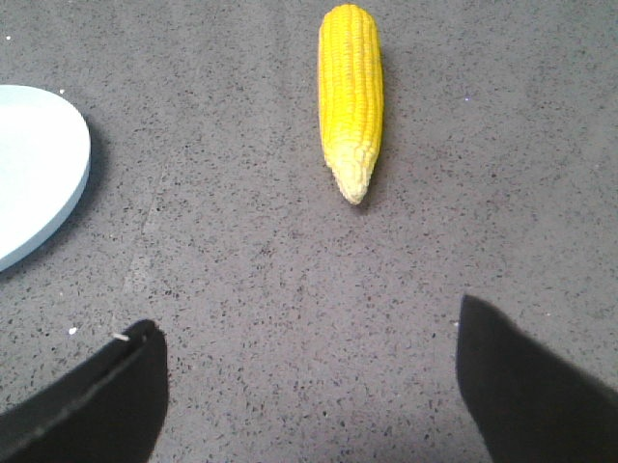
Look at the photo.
### Which way must you shift to be aligned with the plate at pixel (43, 130): left or right?
left

### Relative to where the hand is now, is the corn at pixel (351, 91) left or right?
right

### distance camera the corn at pixel (351, 91)
Measure in centimetres. Number only.
32.5

### After going 40 centimetres forward, am I still short of the plate at pixel (43, 130)?
no

